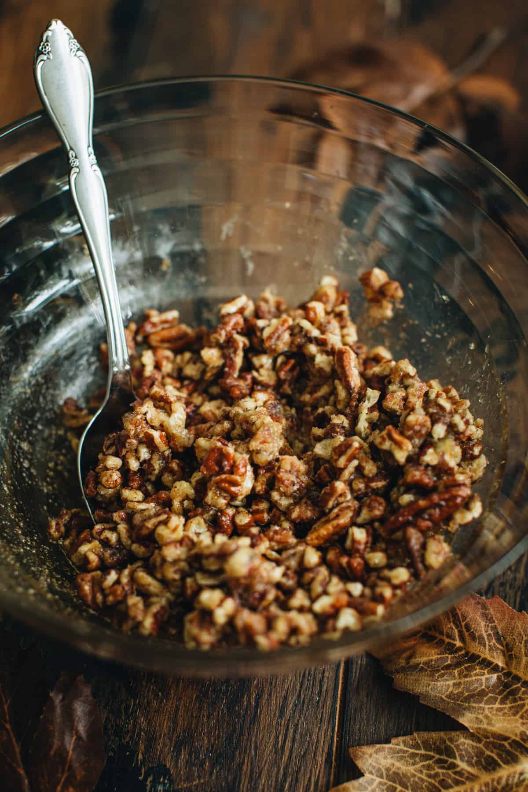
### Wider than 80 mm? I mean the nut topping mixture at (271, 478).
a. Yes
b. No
a

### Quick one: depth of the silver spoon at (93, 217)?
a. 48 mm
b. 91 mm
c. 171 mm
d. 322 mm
d

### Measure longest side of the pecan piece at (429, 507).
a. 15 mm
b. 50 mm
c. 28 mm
c

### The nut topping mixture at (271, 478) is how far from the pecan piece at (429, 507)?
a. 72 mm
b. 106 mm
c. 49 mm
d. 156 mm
c

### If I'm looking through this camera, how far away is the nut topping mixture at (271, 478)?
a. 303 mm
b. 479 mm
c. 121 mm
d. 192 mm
a

